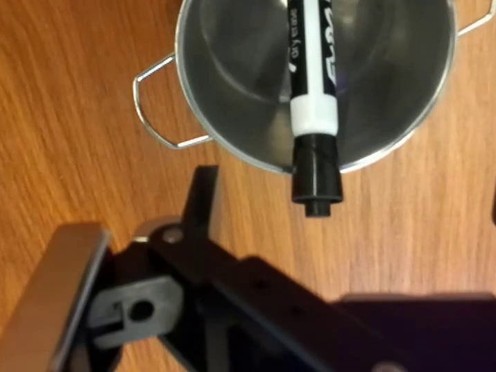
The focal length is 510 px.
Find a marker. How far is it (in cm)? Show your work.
Position in the image: (313, 114)
Opposite edges: (288, 65), (334, 64)
Apparent span = √((334 − 288)² + (65 − 64)²) = 46 px
Real span ≈ 1.7 cm
Distance from the camera = focal length × real span ÷ apparent span = 510 × 1.7 ÷ 46 = 18.8 cm
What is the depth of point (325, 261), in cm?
29.6
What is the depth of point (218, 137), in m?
0.193
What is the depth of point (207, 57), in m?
0.236
